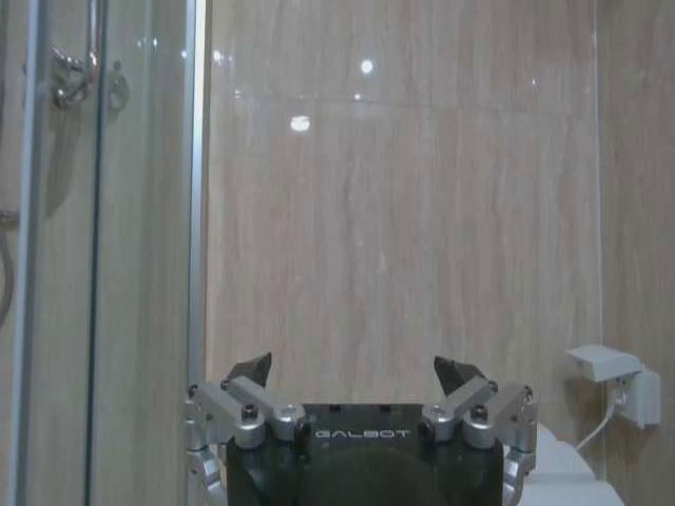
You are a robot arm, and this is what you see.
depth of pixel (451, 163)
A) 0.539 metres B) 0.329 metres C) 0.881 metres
C
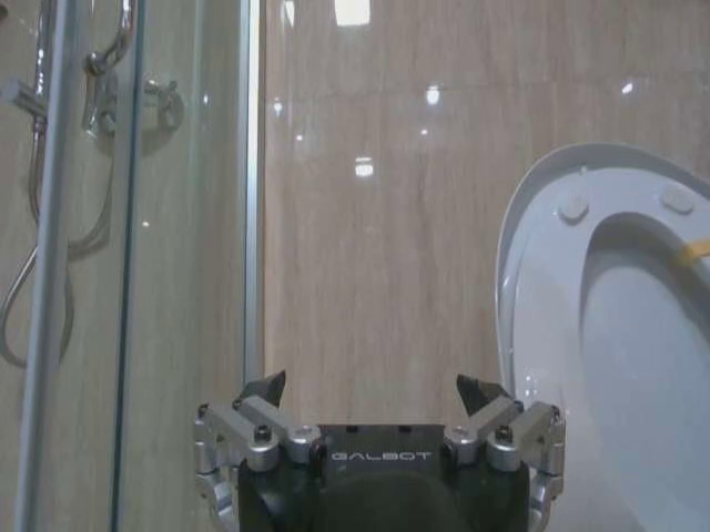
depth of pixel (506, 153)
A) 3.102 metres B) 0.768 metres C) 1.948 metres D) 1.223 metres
B
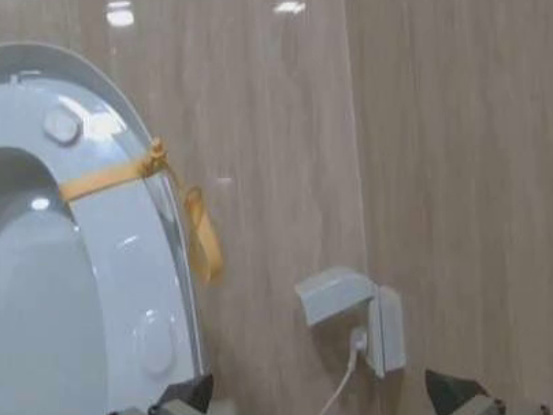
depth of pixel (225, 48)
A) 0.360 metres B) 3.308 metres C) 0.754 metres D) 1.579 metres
C
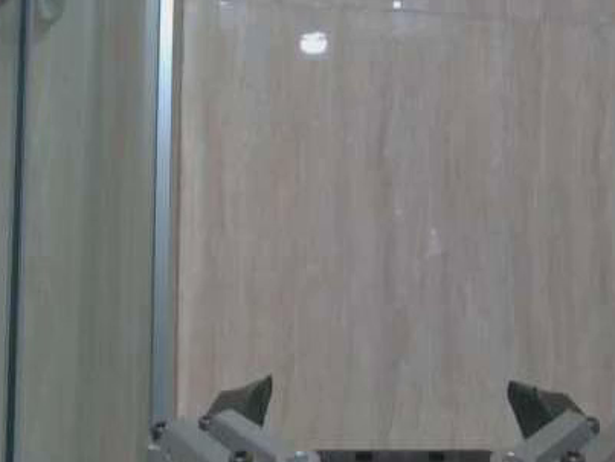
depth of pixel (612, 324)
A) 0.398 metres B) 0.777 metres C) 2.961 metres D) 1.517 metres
B
